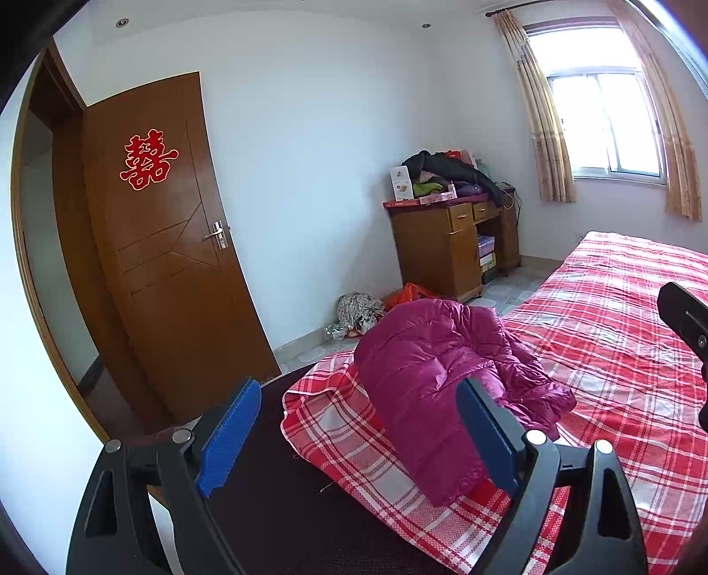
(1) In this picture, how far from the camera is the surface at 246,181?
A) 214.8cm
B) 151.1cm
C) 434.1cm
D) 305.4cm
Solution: B
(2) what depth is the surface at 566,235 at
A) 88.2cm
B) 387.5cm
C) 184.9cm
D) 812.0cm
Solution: C
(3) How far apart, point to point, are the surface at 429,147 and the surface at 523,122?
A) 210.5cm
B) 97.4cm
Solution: B
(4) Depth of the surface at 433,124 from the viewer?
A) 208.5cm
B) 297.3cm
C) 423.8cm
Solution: A
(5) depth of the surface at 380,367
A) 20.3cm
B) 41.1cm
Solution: B
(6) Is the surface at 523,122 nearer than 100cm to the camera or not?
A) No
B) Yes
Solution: A
